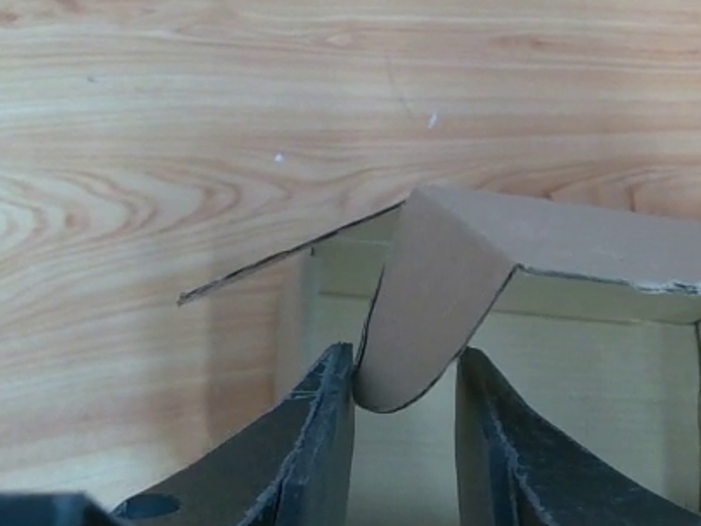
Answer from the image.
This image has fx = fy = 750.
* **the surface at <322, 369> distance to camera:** 13.0 cm
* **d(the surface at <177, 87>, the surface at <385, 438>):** 14.5 cm
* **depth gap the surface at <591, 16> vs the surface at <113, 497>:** 8.5 cm
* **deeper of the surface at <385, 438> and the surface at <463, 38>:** the surface at <463, 38>
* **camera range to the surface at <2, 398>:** 24.1 cm
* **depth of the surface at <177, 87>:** 27.4 cm
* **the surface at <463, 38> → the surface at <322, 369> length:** 21.6 cm
